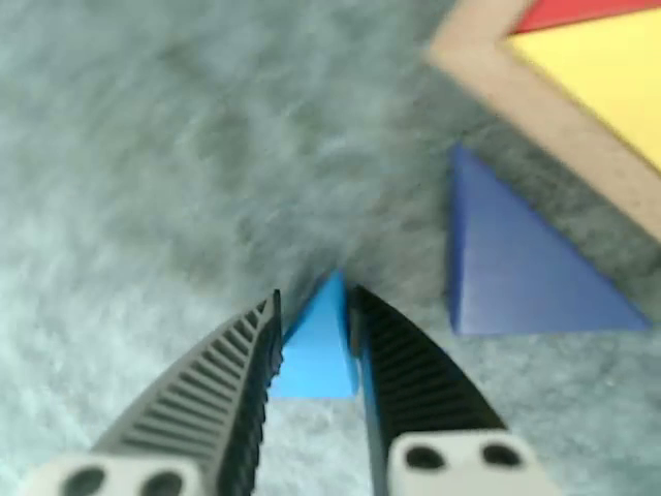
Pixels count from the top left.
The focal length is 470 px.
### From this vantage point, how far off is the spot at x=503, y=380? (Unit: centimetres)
~13.4 cm

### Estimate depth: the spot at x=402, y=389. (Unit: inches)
~3.6 in

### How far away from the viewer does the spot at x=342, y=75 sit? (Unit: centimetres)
~9.9 cm

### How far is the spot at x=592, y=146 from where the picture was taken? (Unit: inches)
~3.8 in

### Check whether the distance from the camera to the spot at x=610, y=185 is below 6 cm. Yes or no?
no

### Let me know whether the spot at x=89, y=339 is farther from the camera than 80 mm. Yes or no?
yes

